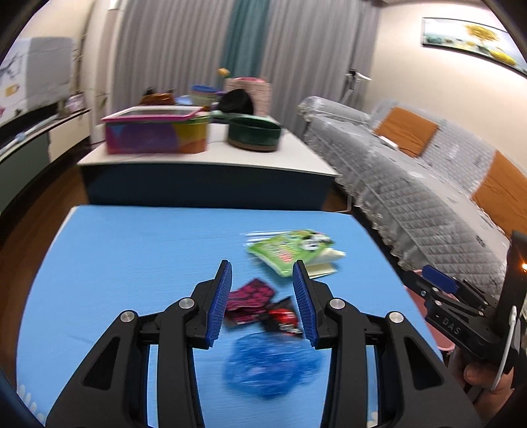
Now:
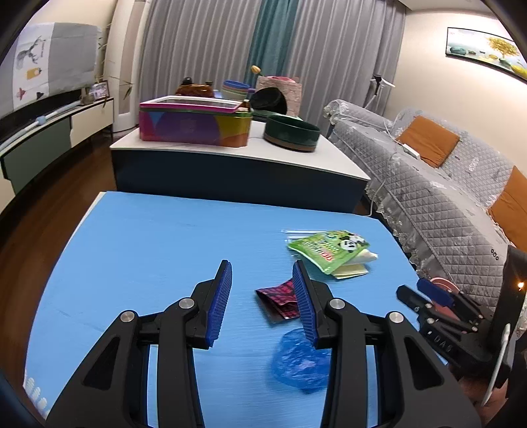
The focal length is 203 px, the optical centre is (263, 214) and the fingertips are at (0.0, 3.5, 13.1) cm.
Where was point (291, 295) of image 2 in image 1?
[245, 299]
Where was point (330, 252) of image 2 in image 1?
[291, 253]
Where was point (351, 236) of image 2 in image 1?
[314, 235]
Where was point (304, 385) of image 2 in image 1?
[257, 391]
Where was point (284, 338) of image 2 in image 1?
[236, 344]
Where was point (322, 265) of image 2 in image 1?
[281, 267]
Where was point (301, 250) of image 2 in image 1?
[261, 253]
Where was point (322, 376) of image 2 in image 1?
[278, 382]
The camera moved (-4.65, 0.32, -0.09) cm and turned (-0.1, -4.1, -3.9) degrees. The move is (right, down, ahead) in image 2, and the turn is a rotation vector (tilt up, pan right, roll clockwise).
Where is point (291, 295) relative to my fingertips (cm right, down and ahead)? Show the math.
In image 1: (245, 299)
Lens distortion: too large to triangulate
Depth by eye ≈ 24.5 cm
Right of the camera ≈ 3.5 cm
Down from the camera ≈ 10.4 cm
Offset = (right, down, depth) - fingertips = (3.5, 10.4, 24.5) - (0.0, 3.5, 13.1) = (3.5, 6.9, 11.4) cm
Between the fingers? no
